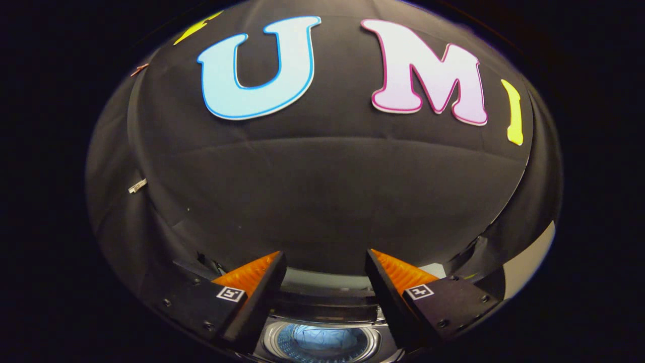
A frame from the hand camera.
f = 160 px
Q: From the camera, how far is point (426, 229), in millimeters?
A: Somewhere near 496 mm.
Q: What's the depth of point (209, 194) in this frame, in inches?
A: It's 17.5 in away.
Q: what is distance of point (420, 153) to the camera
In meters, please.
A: It's roughly 0.339 m from the lens.
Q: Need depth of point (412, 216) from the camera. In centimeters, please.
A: The camera is 45.9 cm from point (412, 216).
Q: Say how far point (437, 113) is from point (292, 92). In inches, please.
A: Roughly 12.6 in.
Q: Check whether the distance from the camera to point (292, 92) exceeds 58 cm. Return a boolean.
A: false
